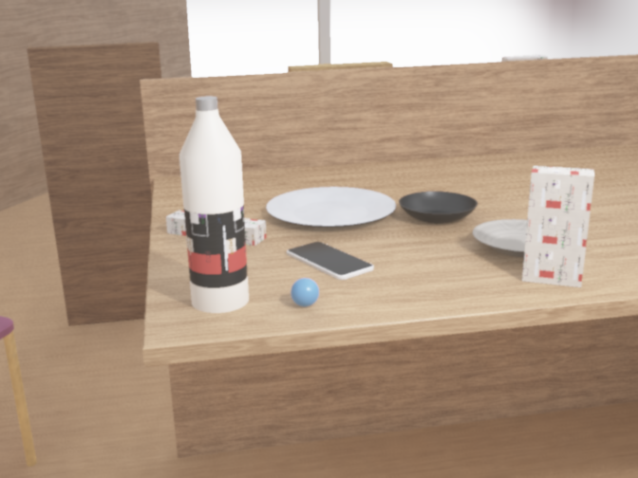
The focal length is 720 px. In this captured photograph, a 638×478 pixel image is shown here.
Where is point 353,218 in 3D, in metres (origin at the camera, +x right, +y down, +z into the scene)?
(0.070, -0.041, 1.460)

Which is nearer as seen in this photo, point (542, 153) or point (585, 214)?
point (585, 214)

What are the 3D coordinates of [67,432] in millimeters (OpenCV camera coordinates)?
(-784, 603, 2222)

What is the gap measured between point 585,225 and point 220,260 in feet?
1.797

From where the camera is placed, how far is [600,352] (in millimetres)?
2263

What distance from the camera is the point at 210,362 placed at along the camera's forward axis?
6.603 ft

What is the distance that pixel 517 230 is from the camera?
135.8cm

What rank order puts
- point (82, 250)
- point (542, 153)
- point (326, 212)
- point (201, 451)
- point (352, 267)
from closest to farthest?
point (352, 267), point (326, 212), point (542, 153), point (201, 451), point (82, 250)

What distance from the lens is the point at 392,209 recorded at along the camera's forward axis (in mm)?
1463

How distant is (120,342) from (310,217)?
5.142 ft

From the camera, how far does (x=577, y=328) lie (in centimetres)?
221.7

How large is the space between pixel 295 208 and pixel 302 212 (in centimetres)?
3.5

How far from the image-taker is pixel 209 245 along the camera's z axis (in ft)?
3.381

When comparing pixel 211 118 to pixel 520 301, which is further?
pixel 520 301

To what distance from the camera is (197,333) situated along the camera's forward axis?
100.6 cm

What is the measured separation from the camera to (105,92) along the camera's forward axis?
2.632 m

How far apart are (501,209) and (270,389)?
3.000 ft
